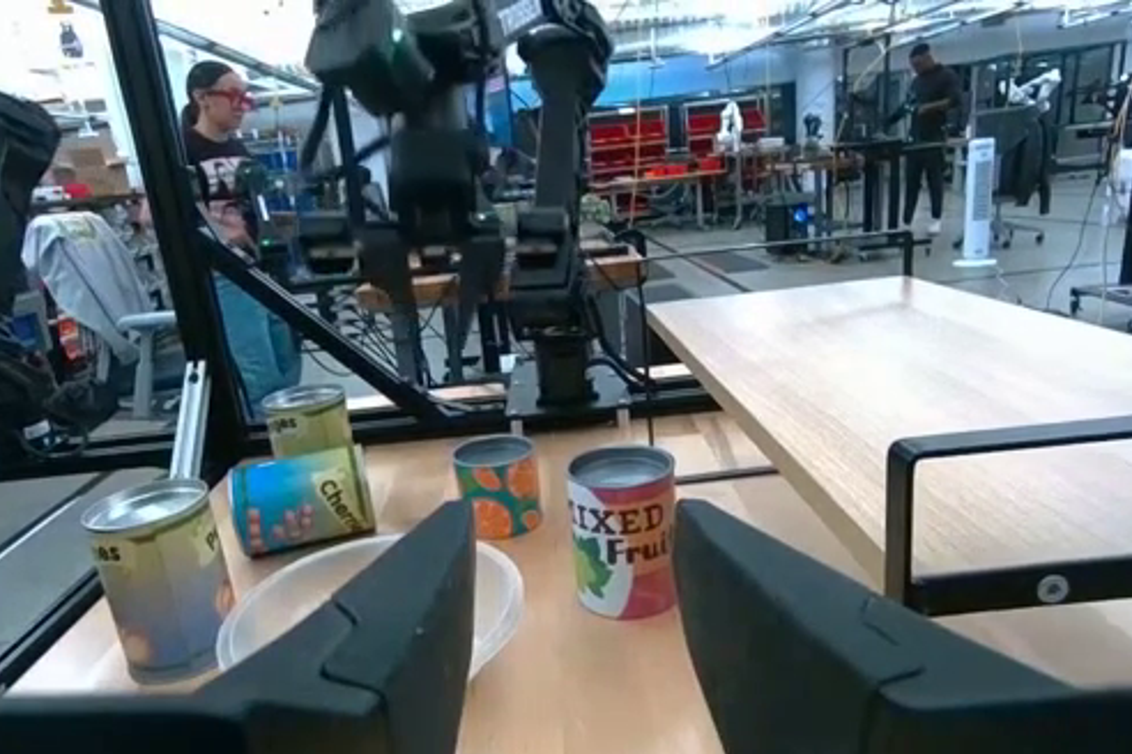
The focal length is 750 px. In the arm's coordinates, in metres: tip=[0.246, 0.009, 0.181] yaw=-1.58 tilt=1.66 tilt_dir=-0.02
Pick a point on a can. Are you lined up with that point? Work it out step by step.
Can: at (622, 479)
Spot straight below the gripper: below the image
Gap right in the image: about 0.039 m
Gap up in the image: about 0.299 m
Image right, in the arm's axes = (cos(yaw), sin(yaw)) = (cos(-1.58), sin(-1.58)) = (-0.009, -1.000)
Image up, in the arm's axes = (-sin(yaw), cos(yaw)) = (1.000, -0.009)
Move = gap right * image right + gap up * image up = 0.039 * (-0.009, -1.000) + 0.299 * (1.000, -0.009) = (0.299, -0.042) m
New position = tip + move = (0.246, 0.009) + (0.299, -0.042) = (0.545, -0.033) m
Distance to move = sqrt(0.299^2 + (-0.042)^2) = 0.302 m
Lined up (within 0.02 m)? 0.302 >= 0.02, so no
